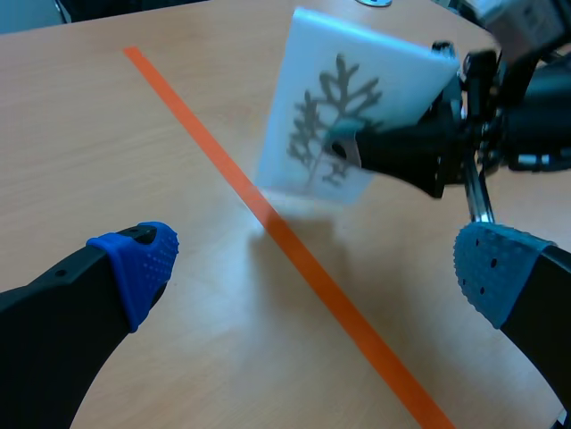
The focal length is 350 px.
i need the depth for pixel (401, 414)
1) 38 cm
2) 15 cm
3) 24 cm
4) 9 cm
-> 3
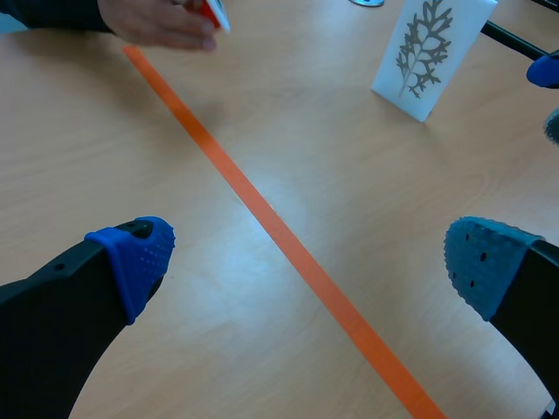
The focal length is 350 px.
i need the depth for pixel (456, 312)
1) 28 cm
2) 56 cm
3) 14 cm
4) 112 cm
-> 1
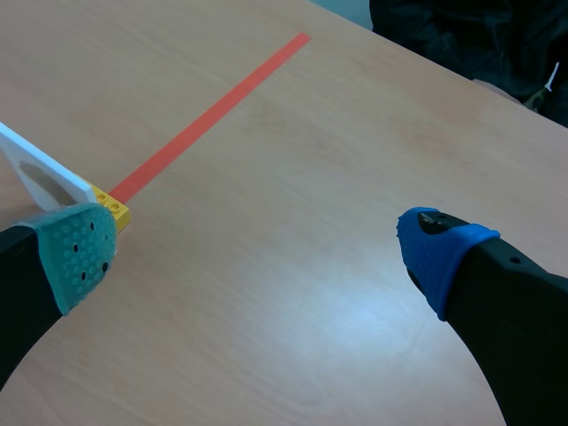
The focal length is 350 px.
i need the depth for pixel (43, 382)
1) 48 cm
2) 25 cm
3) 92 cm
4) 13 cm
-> 2
